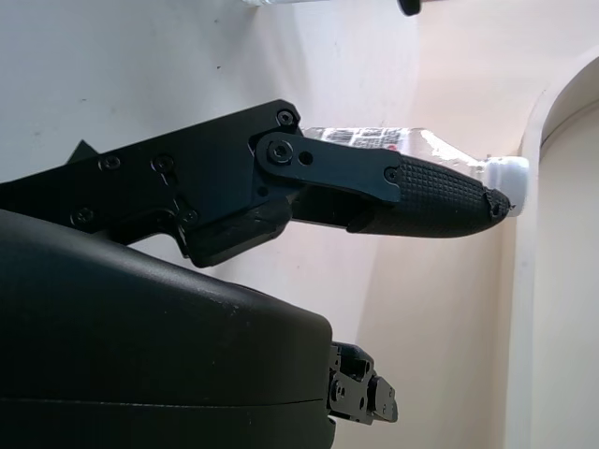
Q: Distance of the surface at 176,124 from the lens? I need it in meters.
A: Roughly 0.189 m
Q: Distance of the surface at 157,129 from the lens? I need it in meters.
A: Roughly 0.177 m
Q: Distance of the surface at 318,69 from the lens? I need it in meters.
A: Roughly 0.342 m
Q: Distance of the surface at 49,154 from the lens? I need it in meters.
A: Roughly 0.132 m
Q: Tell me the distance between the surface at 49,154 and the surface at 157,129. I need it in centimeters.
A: Roughly 5.4 cm
